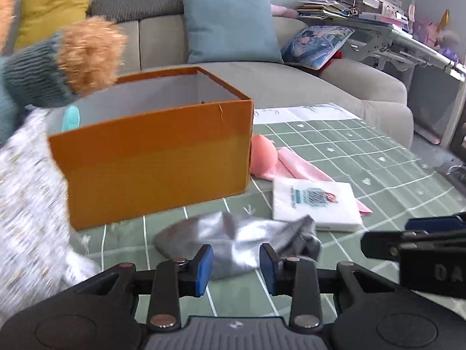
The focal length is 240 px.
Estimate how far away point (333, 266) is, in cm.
20.9
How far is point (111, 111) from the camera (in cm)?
35.0
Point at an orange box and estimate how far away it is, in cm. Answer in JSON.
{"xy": [150, 155], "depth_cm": 21.1}
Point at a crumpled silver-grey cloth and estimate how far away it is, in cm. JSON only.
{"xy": [235, 238], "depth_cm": 19.9}
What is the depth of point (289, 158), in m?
0.339
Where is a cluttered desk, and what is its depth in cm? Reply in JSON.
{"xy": [398, 31], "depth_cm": 72.3}
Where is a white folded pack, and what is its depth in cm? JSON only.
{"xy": [314, 202], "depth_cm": 25.3}
